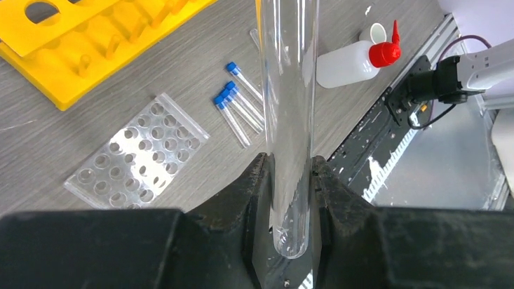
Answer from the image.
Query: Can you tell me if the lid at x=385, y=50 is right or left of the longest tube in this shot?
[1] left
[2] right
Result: 2
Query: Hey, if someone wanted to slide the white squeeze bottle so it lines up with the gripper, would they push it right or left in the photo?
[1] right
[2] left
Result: 2
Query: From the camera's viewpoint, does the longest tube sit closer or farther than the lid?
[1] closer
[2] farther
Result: 1
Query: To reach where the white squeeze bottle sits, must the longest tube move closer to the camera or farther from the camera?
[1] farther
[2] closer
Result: 1
